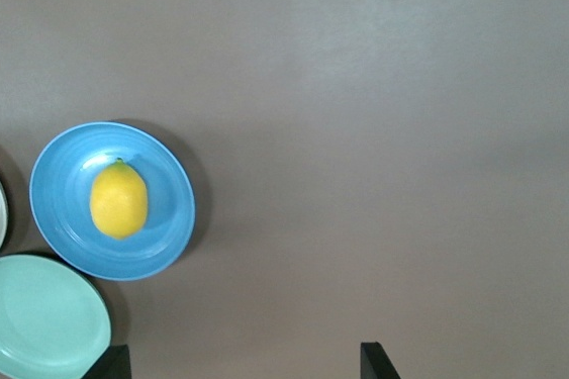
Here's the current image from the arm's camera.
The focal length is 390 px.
Operator: Is the lemon narrow enough to fit in the gripper, which opens to 3 centimeters? Write 1 for yes and 0 for no.
Robot: 0
Operator: Looking through the camera, how would the blue plate at x=61, y=201 have to move, left/right, up/down and forward/back, to end up at the lemon at x=118, y=199? In centimeters, please.
Robot: 9.1 right, 0.2 up, 5.0 back
